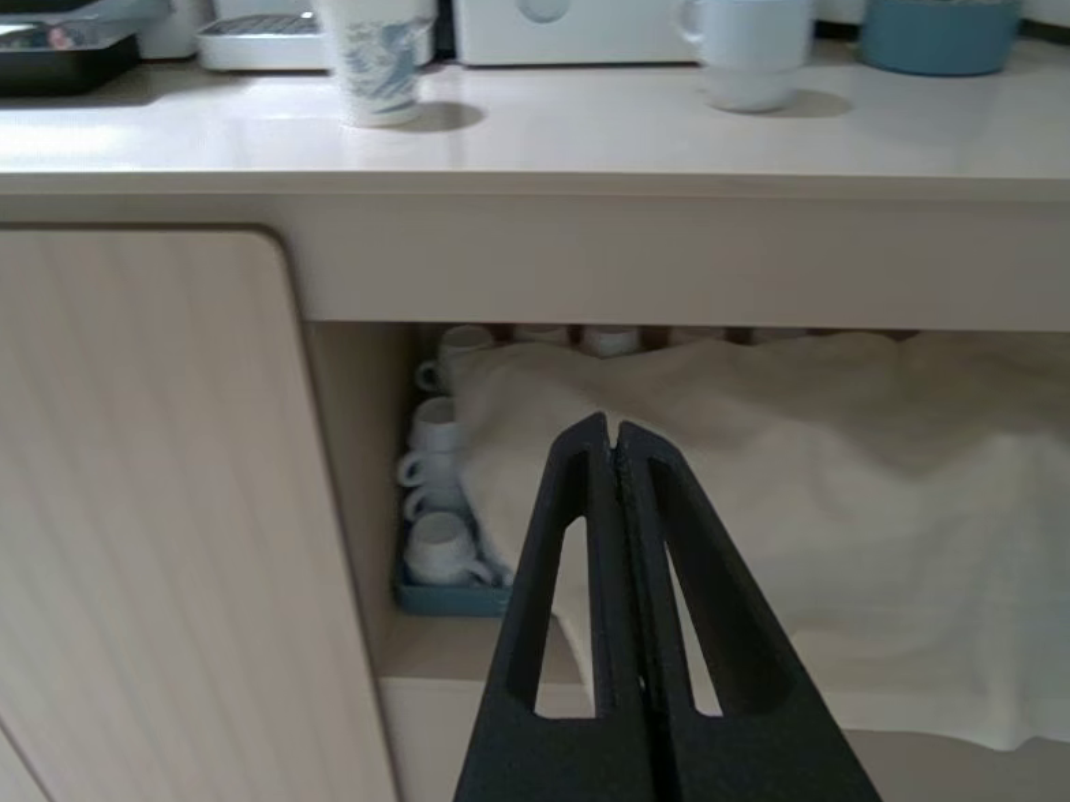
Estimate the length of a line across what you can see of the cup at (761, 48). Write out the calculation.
True size ≈ 7.6 cm
Endpoints: (695, 48), (808, 48)
Size in pixels = 808 − 695 = 113 px
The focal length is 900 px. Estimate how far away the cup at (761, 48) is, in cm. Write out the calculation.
Depth = focal length × true size ÷ size in pixels = 900 × 7.6 ÷ 113 = 60.5 cm
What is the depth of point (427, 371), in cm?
95.1
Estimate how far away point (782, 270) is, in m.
0.571
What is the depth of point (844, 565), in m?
0.828
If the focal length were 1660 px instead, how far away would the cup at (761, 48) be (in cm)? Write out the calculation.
Depth = focal length × true size ÷ size in pixels = 1660 × 7.6 ÷ 113 = 111.6 cm
